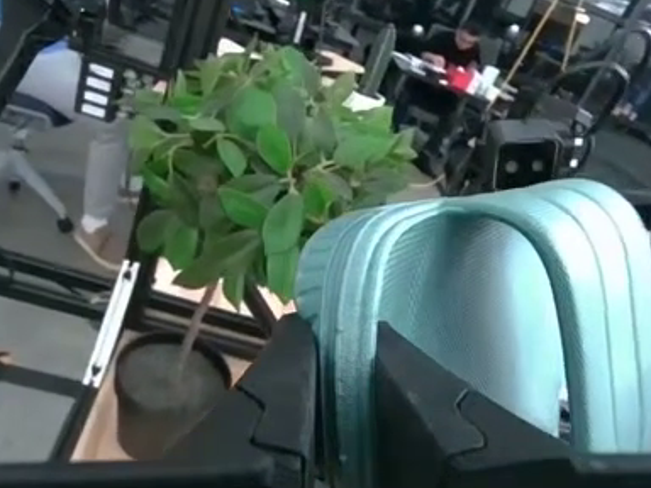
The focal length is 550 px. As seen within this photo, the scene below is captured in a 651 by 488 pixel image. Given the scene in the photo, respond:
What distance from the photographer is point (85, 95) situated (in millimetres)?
1631

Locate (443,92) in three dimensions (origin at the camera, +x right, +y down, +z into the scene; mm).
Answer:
(937, -1218, 4493)

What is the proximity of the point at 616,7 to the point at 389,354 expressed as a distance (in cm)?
561.0

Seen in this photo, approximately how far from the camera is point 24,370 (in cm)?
162.1

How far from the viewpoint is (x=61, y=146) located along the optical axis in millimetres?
2721

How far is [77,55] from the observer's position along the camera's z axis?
1.623m

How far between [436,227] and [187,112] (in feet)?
1.027

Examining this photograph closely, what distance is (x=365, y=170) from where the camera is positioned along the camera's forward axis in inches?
15.38

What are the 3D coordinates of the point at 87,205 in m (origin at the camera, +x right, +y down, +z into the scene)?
(-0.956, -0.153, 2.160)

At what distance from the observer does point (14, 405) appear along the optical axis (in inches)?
59.34

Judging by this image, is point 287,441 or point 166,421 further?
point 166,421

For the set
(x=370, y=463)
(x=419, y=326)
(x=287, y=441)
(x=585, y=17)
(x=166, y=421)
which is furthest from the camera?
(x=585, y=17)

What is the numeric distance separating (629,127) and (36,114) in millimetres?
4904

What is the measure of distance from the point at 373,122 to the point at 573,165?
14.8cm

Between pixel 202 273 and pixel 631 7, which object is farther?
pixel 631 7

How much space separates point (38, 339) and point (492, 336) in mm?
1902

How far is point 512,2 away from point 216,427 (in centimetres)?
531.2

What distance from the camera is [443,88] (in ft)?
14.544

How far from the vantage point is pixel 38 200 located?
7.628 feet

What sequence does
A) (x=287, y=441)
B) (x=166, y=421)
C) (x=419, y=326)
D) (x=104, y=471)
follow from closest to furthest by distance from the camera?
1. (x=104, y=471)
2. (x=287, y=441)
3. (x=419, y=326)
4. (x=166, y=421)

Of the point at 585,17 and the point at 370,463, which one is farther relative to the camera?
the point at 585,17

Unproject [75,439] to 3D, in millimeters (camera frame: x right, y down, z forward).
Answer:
(-259, 202, 554)

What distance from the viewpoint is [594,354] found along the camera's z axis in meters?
0.107
